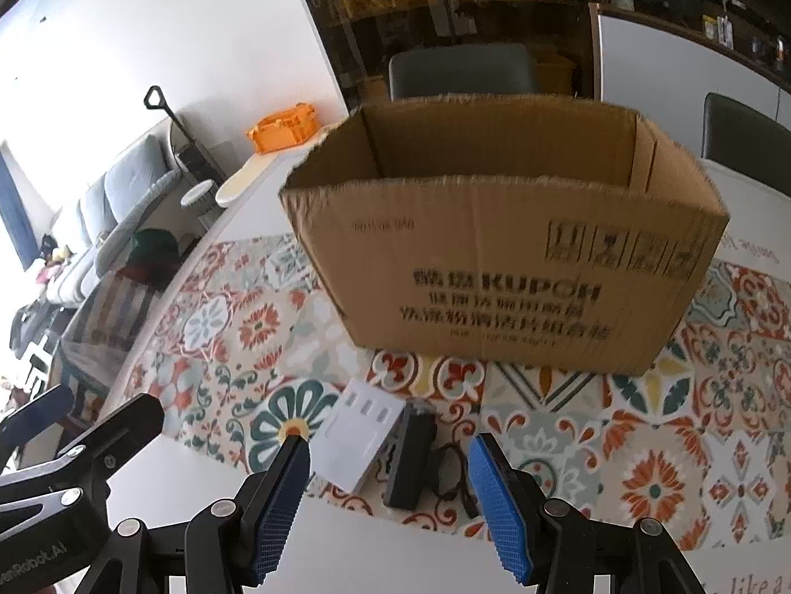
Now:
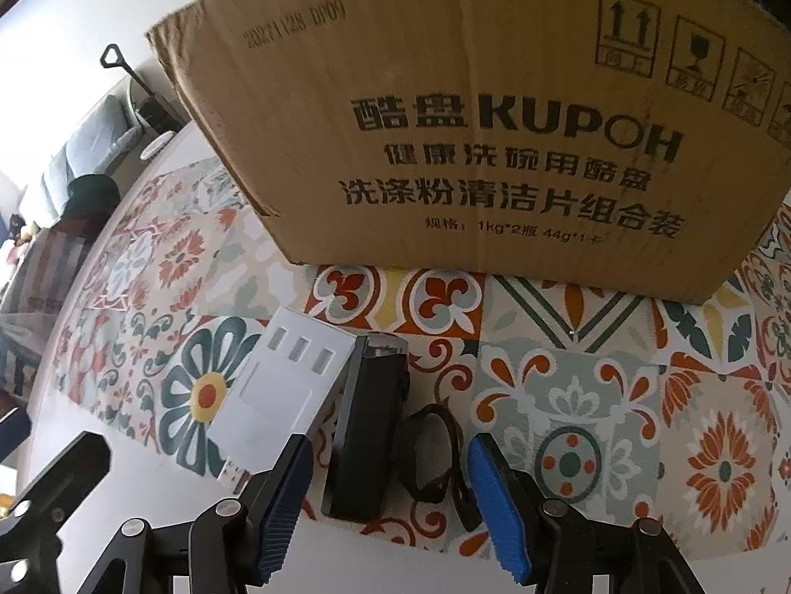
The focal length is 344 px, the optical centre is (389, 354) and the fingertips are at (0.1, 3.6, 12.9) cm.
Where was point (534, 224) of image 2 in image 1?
[515, 335]
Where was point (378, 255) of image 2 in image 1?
[418, 347]
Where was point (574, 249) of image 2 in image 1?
[542, 348]
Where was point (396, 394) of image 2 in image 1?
[428, 437]
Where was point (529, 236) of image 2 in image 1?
[513, 341]
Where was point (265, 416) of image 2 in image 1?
[343, 450]
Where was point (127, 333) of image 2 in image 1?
[212, 381]
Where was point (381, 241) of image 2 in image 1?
[420, 340]
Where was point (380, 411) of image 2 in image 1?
[418, 447]
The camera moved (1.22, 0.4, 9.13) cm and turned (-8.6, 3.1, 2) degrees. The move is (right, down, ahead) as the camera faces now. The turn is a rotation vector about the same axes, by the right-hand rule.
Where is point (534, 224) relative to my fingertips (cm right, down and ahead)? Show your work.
In image 1: (515, 335)
Lens distortion: too large to triangulate
Estimated depth ≈ 11.6 cm
Right of the camera ≈ 5.6 cm
Down from the camera ≈ -5.0 cm
From the fingertips = (right, down, depth) - fingertips = (5.6, -5.0, 11.6) - (0.1, 3.6, 12.9) = (5.5, -8.6, -1.3) cm
Between the fingers? no
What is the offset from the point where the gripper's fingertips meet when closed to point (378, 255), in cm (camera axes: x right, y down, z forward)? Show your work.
In image 1: (418, 347)
Lens distortion: too large to triangulate
Estimated depth ≈ 16.2 cm
Right of the camera = (x - centre x) · depth / focal length = (378 - 389) · 16.2 / 344 = -0.5 cm
Down from the camera = (y - centre y) · depth / focal length = (255 - 354) · 16.2 / 344 = -4.7 cm
From the fingertips = (right, down, depth) - fingertips = (-0.5, -4.7, 16.2) - (0.1, 3.6, 12.9) = (-0.6, -8.3, 3.3) cm
Between the fingers? no
